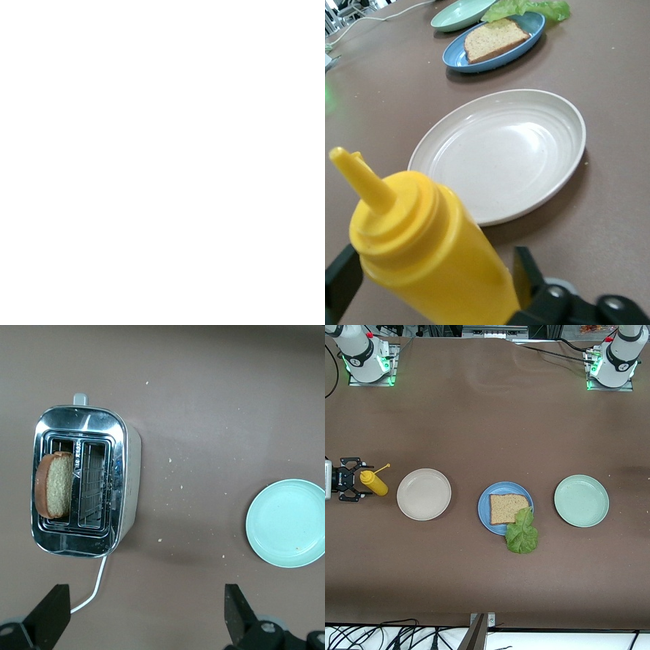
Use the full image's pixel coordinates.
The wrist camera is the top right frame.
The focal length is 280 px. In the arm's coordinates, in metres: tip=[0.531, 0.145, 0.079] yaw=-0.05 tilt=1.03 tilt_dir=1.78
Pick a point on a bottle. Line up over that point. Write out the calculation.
Bottle: at (431, 247)
Spot straight below the gripper: (487, 304)
Gap right in the image ~ 0.026 m, ignoring height (the point only appears left of the landing spot because of the viewpoint)
Gap up in the image ~ -0.032 m, ignoring height (the point only appears above the landing spot because of the viewpoint)
Image right, in the arm's axes = (cos(yaw), sin(yaw)) = (cos(-0.05), sin(-0.05)) = (0.999, -0.050)
Image up, in the arm's axes = (-sin(yaw), cos(yaw)) = (0.050, 0.999)
Move = gap right * image right + gap up * image up = 0.026 * (0.999, -0.050) + (-0.032) * (0.050, 0.999) = (0.024, -0.033) m
Goal = tip + move = (0.531, 0.145) + (0.024, -0.033) = (0.555, 0.112) m
Length of the move = sqrt(0.024**2 + (-0.033)**2) = 0.041 m
Lined up before the move (within 0.02 m)? 0.041 >= 0.02, so no
